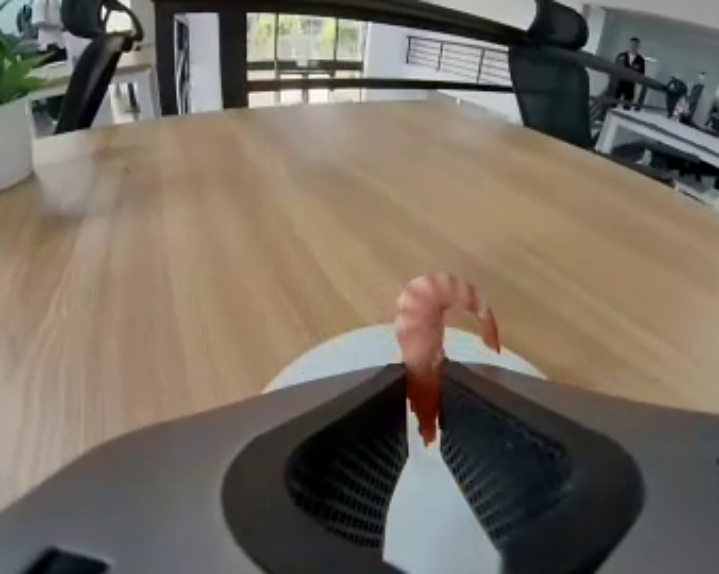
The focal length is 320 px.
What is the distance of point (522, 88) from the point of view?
2.606 feet

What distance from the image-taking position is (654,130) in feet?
3.476

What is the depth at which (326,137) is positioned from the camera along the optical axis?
465 mm

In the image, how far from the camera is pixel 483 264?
245 millimetres

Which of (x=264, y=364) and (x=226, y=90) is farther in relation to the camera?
(x=226, y=90)

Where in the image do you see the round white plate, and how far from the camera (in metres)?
(311, 364), 0.173 metres

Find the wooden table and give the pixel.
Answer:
(166, 245)

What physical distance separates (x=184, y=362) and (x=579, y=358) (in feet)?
0.760

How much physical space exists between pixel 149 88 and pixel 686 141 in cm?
258.9

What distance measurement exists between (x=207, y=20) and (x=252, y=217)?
323.58 inches

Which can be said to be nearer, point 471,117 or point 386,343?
point 386,343

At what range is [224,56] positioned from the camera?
57.6cm

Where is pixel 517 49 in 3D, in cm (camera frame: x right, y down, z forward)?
(49.0, -74.5, 75.3)

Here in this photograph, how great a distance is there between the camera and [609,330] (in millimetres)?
190

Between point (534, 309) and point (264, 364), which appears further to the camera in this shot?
point (534, 309)

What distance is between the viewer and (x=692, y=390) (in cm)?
14.6

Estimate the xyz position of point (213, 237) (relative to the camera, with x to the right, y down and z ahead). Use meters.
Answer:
(-0.121, -0.037, 0.259)

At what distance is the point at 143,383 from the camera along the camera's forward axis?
0.163 metres

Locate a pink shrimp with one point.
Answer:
(435, 319)

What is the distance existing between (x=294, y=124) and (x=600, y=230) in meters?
0.497
